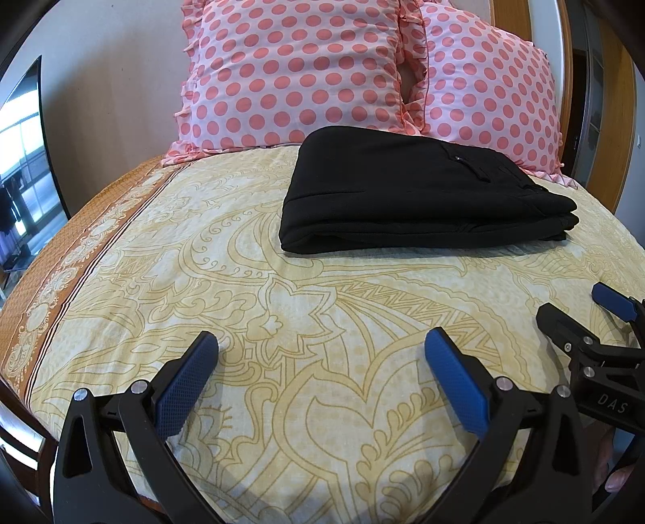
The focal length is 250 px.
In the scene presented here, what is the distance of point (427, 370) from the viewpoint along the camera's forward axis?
0.338ft

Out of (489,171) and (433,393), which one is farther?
(489,171)

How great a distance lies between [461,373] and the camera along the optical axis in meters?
0.073

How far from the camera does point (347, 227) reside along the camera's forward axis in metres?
0.159

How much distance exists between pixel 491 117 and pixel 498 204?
0.359 m

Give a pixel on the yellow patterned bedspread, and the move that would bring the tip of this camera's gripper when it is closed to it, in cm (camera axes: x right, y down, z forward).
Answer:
[306,322], offset (-0.8, -0.3, -0.3)

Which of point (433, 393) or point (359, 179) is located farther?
point (359, 179)

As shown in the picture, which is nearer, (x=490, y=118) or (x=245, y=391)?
(x=245, y=391)

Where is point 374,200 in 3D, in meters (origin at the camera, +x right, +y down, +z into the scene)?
(0.035, -0.042, 0.160)

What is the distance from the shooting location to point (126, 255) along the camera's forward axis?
0.570 feet

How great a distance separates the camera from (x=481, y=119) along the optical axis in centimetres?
34.8

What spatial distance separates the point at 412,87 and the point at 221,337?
1.932 feet

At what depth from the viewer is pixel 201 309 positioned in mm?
133

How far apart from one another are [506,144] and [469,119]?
0.096 meters

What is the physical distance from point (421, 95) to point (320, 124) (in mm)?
244

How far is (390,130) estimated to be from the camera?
39.2 centimetres

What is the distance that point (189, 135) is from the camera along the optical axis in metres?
0.434

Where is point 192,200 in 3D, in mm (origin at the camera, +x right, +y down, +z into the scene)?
(-148, -72, 250)

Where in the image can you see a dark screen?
[24,161]
